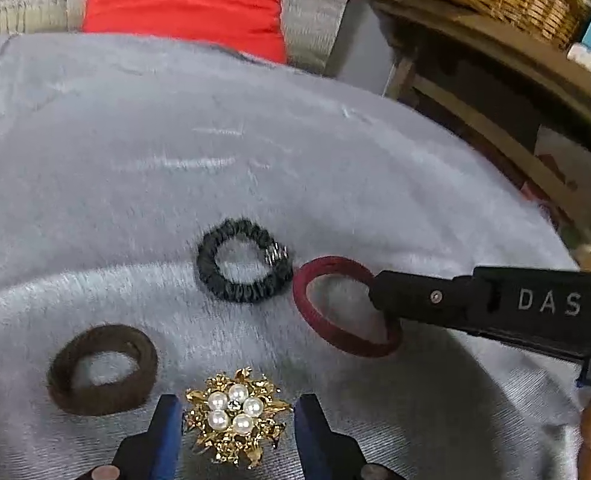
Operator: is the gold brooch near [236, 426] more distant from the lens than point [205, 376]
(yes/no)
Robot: no
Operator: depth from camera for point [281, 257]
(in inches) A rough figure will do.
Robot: 8
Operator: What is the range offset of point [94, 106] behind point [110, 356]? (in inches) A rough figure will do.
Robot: 8
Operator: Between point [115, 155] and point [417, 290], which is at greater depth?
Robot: point [115, 155]
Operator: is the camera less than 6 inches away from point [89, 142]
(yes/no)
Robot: no
